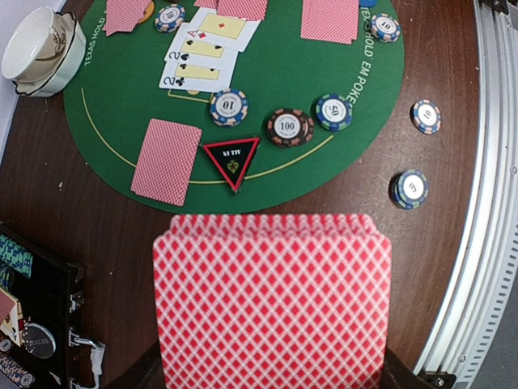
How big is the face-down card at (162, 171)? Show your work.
Physical size ~ 9.0 cm
Opposite edges: (156, 200), (175, 123)
Size in pixels = sqrt((175 - 156)**2 + (200 - 123)**2) = 79 px
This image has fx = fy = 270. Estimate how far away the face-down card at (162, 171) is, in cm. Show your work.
Distance from the camera = focal length * physical size / size in pixels = 270 * 9.0 / 79 = 30.8 cm
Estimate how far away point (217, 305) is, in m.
0.065
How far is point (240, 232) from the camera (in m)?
0.073
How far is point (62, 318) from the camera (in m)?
0.266
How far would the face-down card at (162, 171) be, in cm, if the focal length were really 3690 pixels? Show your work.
Distance from the camera = focal length * physical size / size in pixels = 3690 * 9.0 / 79 = 420.4 cm
